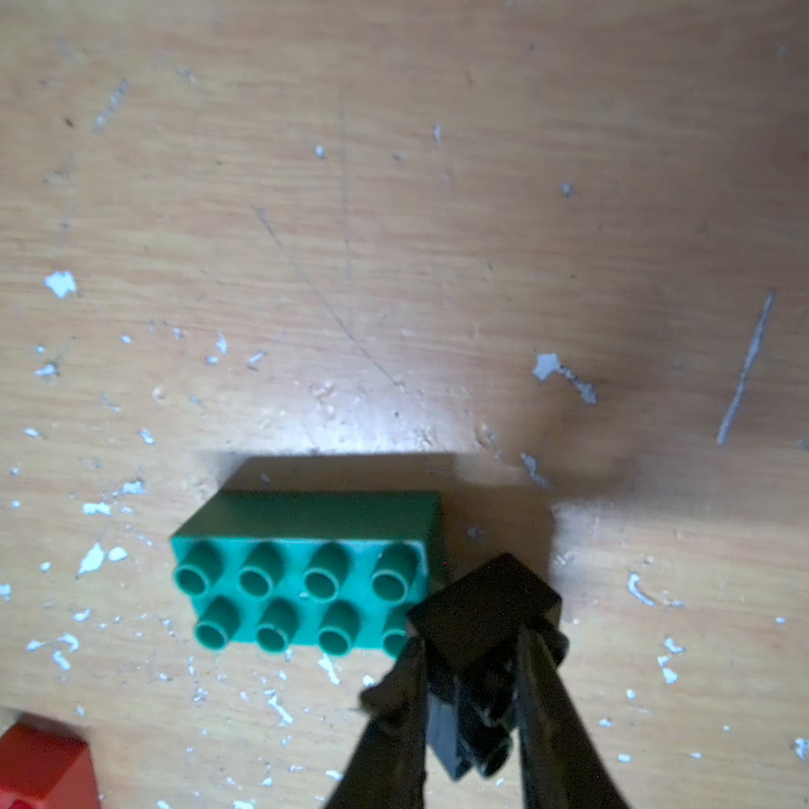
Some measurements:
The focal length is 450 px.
(1) Along the tool's pointing axis, how far past the tip is the green brick, in mm? Number only.
Solution: 11
(2) In the robot's wrist image, does the tool tip move up or down to aim at the green brick?
Solution: up
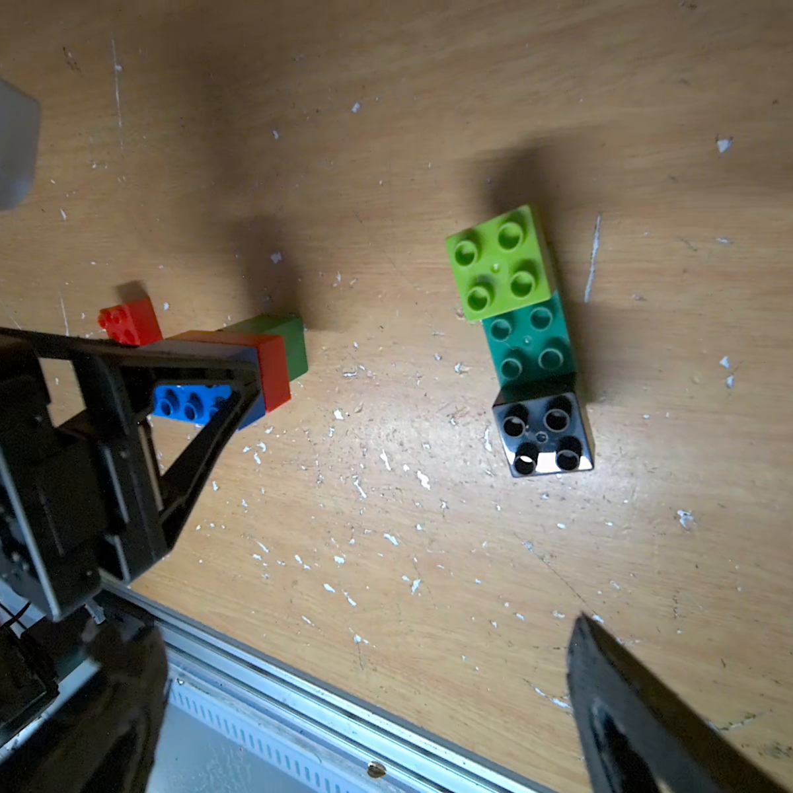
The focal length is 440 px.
(3) Along the tool's pointing axis, how far past the tip is the lime brick located at 501,260, in mm? Number only.
Solution: 99
(4) In the robot's wrist image, does the tool tip move up or down to aim at the lime brick located at 501,260?
Solution: up
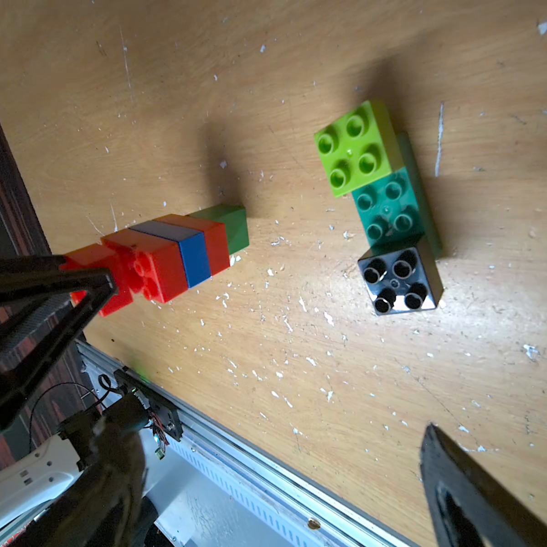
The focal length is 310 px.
(5) Along the tool's pointing axis, how far past the tip is the lime brick located at 359,152, in mm? Number only.
Solution: 87
(6) In the robot's wrist image, does the tool tip move up or down to aim at the lime brick located at 359,152?
Solution: up
